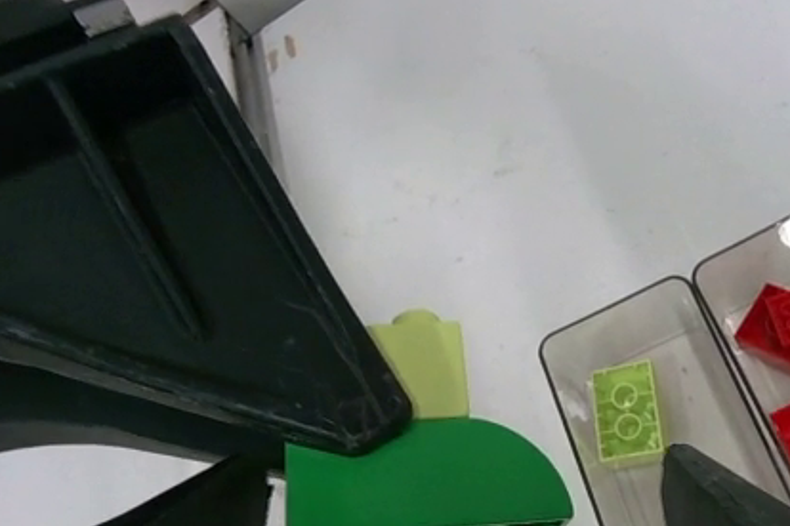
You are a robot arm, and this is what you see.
Estimate the straight-line distance from the gripper tips to the dark green rounded brick at (430, 486). Tell me briefly.
=> Close to 2.5 centimeters.
Estimate the straight-line distance from the gripper tips to the lime brick at (624, 414). Tell me briefly.
=> Close to 23.6 centimeters.
